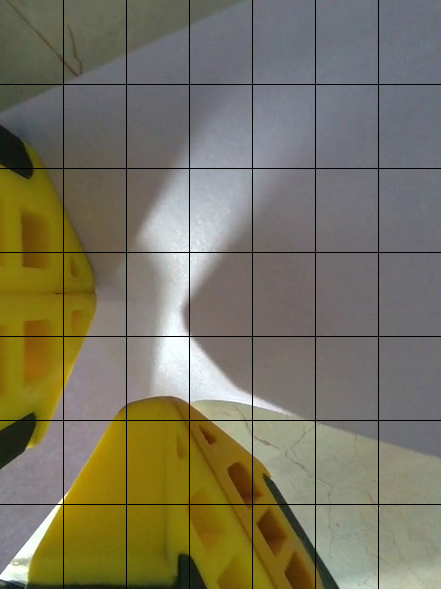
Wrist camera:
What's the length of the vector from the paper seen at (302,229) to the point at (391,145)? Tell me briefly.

About 2.4cm, straight-line.

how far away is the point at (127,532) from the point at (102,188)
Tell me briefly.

My estimate is 6.6cm.

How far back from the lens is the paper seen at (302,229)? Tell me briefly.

8.3cm from the camera.

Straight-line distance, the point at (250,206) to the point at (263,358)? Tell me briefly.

They're about 4.9cm apart.

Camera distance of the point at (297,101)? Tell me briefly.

I'd estimate 6.7cm.

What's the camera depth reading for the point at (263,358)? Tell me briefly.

Its depth is about 11.0cm.

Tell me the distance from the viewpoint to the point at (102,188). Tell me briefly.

Approximately 7.8cm.

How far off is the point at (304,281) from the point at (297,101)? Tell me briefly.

Roughly 4.1cm.

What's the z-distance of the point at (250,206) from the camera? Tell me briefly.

The depth is 8.0cm.

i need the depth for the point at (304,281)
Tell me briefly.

Estimated at 9.2cm.

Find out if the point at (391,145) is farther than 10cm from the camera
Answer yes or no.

no

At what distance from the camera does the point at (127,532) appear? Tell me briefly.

Roughly 6.6cm from the viewpoint.

